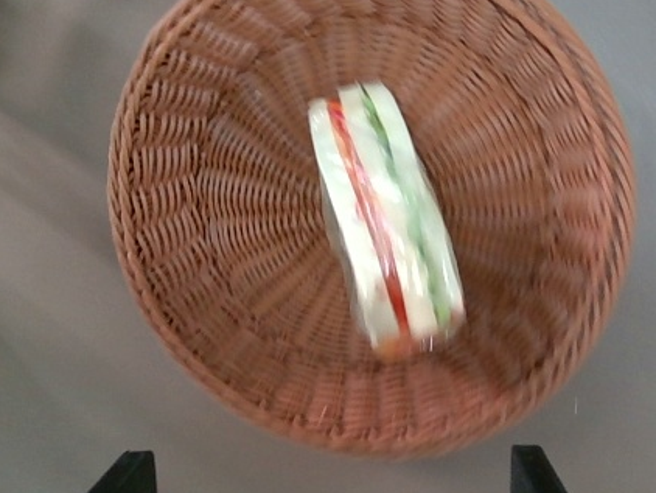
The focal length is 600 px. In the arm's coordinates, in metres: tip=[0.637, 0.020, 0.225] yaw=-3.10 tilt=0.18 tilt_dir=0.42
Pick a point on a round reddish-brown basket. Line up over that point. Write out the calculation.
Round reddish-brown basket: at (230, 265)
Going straight down, the gripper lands at: (388, 296)
Error right in the picture ≈ -0.121 m
Error up in the picture ≈ -0.021 m (measured parallel to the ground, though from here the point appears above the landing spot)
Picture right, in the arm's axes = (cos(yaw), sin(yaw)) = (cos(-3.10), sin(-3.10)) = (-0.999, -0.042)
Picture up, in the arm's axes = (-sin(yaw), cos(yaw)) = (0.042, -0.999)
Move = error right * picture right + error up * picture up = -0.121 * (-0.999, -0.042) + (-0.021) * (0.042, -0.999) = (0.120, 0.026) m
New position = tip + move = (0.637, 0.020) + (0.120, 0.026) = (0.757, 0.046) m
Distance to move = sqrt(0.120^2 + 0.026^2) = 0.123 m
Already lined up (within 0.02 m)? 0.123 >= 0.02, so no
